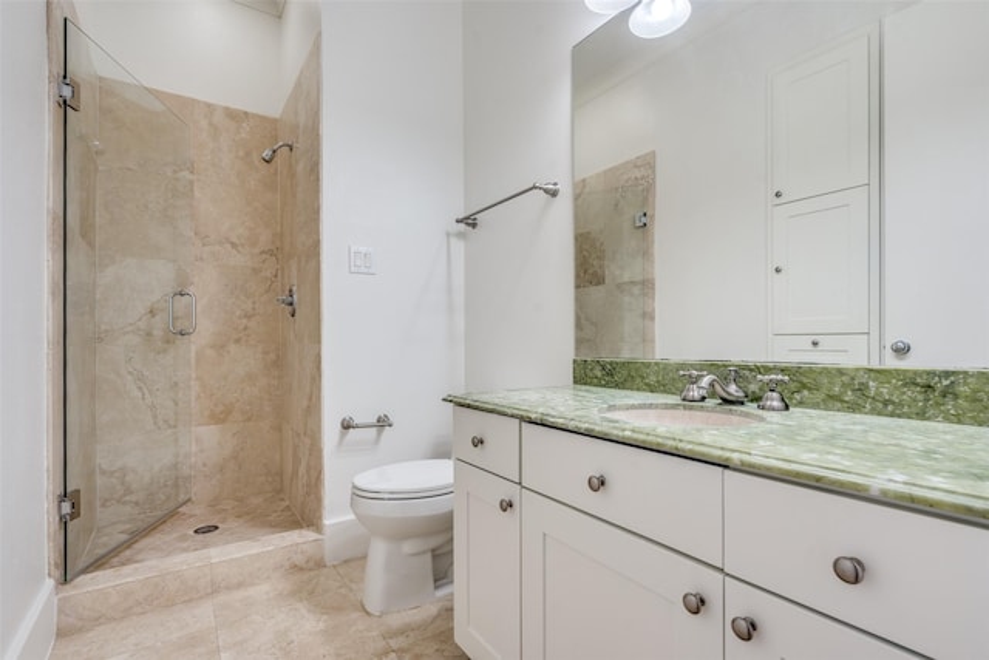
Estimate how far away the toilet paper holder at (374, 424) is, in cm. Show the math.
Edge pixels: (340, 424), (392, 420)
Real size ≈ 22.3 cm
Size in pixels = √((392 - 340)² + (424 - 420)²) = 52 px
Focal length ≈ 480 px
Depth = focal length × real size / size in pixels = 480 × 22.3 / 52 = 205.8 cm
